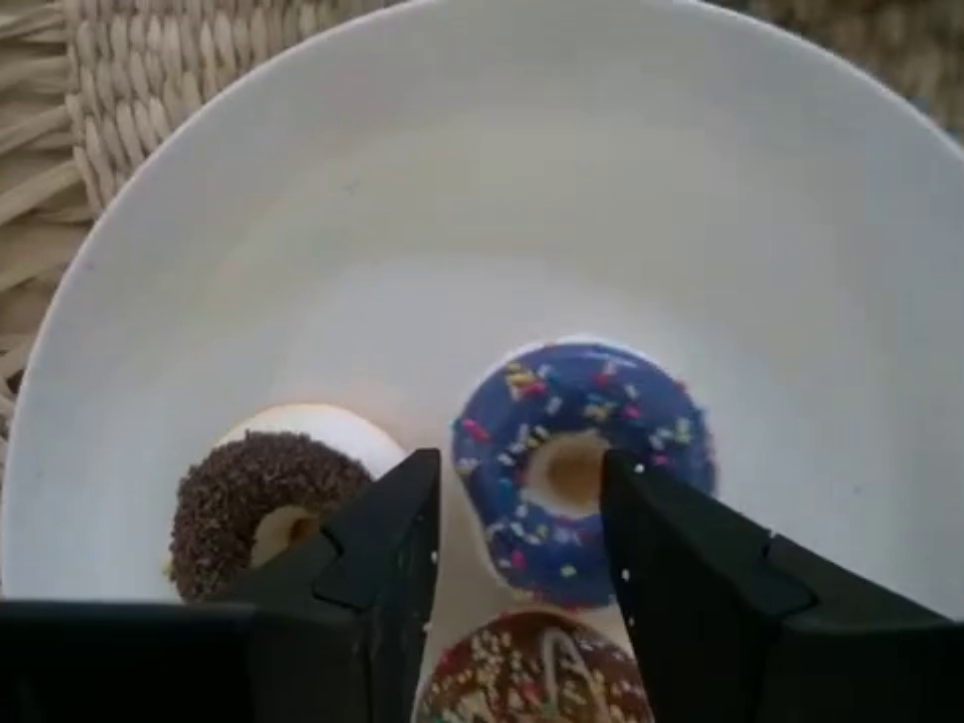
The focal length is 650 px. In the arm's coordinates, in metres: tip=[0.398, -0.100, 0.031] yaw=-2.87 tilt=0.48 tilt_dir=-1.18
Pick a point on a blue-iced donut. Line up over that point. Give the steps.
Blue-iced donut: pixel (579, 392)
Where the gripper would land: (513, 480)
Gap right in the picture ≈ 0.012 m
Gap up in the picture ≈ 0.015 m
Picture right, in the arm's axes = (cos(yaw), sin(yaw)) = (cos(-2.87), sin(-2.87)) = (-0.963, -0.268)
Picture up, in the arm's axes = (-sin(yaw), cos(yaw)) = (0.268, -0.963)
Move = gap right * picture right + gap up * picture up = 0.012 * (-0.963, -0.268) + 0.015 * (0.268, -0.963) = (-0.008, -0.018) m
Target = tip + move = (0.398, -0.100) + (-0.008, -0.018) = (0.390, -0.118) m
Distance to move = sqrt((-0.008)^2 + (-0.018)^2) = 0.01970 m
Lined up before the move (within 0.02 m)? 0.01970 < 0.02, so yes
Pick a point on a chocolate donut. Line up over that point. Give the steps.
Chocolate donut: pixel (535, 669)
Where the gripper would land: (513, 480)
Gap right in the picture ≈ 0.003 m
Gap up in the picture ≈ -0.033 m
Picture right, in the arm's axes = (cos(yaw), sin(yaw)) = (cos(-2.87), sin(-2.87)) = (-0.963, -0.268)
Picture up, in the arm's axes = (-sin(yaw), cos(yaw)) = (0.268, -0.963)
Move = gap right * picture right + gap up * picture up = 0.003 * (-0.963, -0.268) + (-0.033) * (0.268, -0.963) = (-0.012, 0.031) m
Target = tip + move = (0.398, -0.100) + (-0.012, 0.031) = (0.386, -0.069) m
Distance to move = sqrt((-0.012)^2 + 0.031^2) = 0.033 m
Lined up before the move (within 0.02 m)? 0.033 >= 0.02, so no
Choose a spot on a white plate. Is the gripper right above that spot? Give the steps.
White plate: pixel (499, 173)
Where the gripper would land: (513, 480)
Gap right in the picture ≈ -0.002 m
Gap up in the picture ≈ 0.063 m
Picture right, in the arm's axes = (cos(yaw), sin(yaw)) = (cos(-2.87), sin(-2.87)) = (-0.963, -0.268)
Picture up, in the arm's axes = (-sin(yaw), cos(yaw)) = (0.268, -0.963)
Move = gap right * picture right + gap up * picture up = -0.002 * (-0.963, -0.268) + 0.063 * (0.268, -0.963) = (0.019, -0.060) m
Target = tip + move = (0.398, -0.100) + (0.019, -0.060) = (0.417, -0.160) m
Distance to move = sqrt(0.019^2 + (-0.060)^2) = 0.063 m
Lined up (within 0.02 m)? 0.063 >= 0.02, so no
